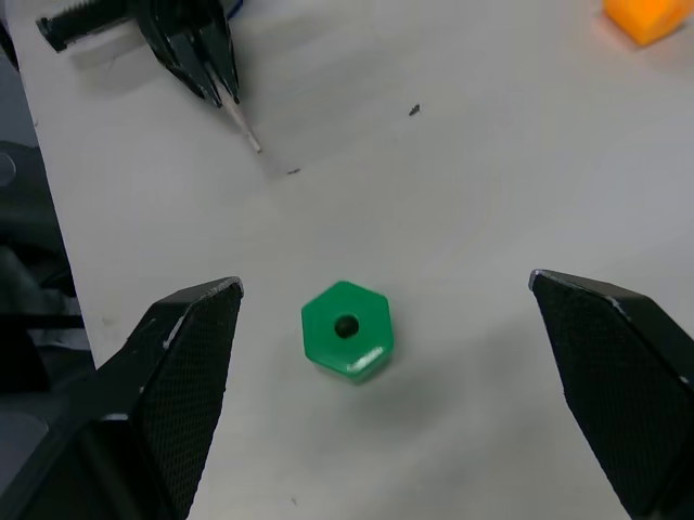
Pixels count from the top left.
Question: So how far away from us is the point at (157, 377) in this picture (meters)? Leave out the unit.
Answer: 0.061

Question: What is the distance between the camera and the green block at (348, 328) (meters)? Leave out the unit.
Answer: 0.148

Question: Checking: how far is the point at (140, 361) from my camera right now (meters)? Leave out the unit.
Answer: 0.062

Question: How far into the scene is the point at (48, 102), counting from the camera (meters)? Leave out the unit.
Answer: 0.236

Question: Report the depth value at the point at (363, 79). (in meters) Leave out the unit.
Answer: 0.218

